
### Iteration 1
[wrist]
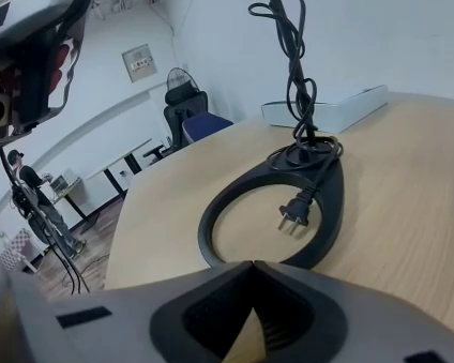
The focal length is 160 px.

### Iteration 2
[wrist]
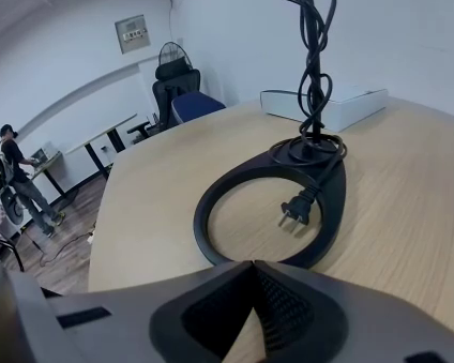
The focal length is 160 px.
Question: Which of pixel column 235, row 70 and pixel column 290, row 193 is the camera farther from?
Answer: pixel column 235, row 70

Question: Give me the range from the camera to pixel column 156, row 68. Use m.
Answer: approximately 2.238 m

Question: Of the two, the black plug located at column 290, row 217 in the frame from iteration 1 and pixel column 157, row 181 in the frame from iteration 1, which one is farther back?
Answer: pixel column 157, row 181 in the frame from iteration 1

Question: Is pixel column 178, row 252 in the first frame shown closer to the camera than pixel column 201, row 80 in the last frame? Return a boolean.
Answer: true

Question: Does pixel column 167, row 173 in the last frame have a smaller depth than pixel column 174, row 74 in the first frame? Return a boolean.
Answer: true

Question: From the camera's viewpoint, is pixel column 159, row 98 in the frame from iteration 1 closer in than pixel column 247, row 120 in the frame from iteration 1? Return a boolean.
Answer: false

